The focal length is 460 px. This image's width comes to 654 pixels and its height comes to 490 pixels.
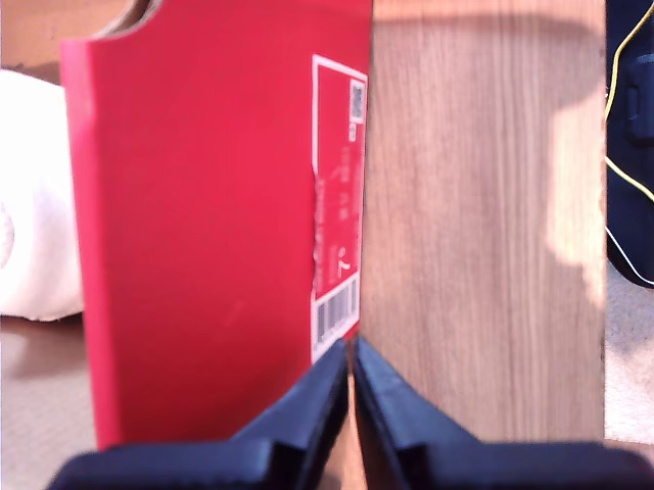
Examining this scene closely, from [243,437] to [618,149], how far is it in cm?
72.1

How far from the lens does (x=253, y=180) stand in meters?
0.102

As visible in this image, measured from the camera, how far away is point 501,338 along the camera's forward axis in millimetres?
164

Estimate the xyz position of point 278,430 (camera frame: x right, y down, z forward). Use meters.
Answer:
(-0.011, 0.032, 0.083)

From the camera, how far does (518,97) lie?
0.149 meters

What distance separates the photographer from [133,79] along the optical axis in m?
0.071

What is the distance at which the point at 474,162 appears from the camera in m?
0.158

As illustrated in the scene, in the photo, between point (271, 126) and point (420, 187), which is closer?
point (271, 126)

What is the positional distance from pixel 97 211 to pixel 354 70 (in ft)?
0.343

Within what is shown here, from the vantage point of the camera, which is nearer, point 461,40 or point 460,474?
point 460,474

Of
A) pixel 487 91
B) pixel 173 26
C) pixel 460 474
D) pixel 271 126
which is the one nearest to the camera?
pixel 460 474

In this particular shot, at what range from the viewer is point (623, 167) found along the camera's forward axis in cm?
65.0

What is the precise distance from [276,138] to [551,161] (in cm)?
9.2

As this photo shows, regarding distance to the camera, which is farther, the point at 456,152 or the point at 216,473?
the point at 456,152

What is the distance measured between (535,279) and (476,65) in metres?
0.074

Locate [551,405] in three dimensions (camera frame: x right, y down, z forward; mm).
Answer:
(73, 52, 160)

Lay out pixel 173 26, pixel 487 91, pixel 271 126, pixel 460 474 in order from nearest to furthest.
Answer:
pixel 460 474 < pixel 173 26 < pixel 271 126 < pixel 487 91

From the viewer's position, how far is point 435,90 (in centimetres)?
16.0

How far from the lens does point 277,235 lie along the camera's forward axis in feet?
0.373

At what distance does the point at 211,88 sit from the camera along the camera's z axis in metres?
0.086

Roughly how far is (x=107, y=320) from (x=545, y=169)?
0.134 meters

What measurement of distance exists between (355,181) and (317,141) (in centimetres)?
3.3

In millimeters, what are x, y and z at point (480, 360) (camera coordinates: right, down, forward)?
(51, 39, 168)
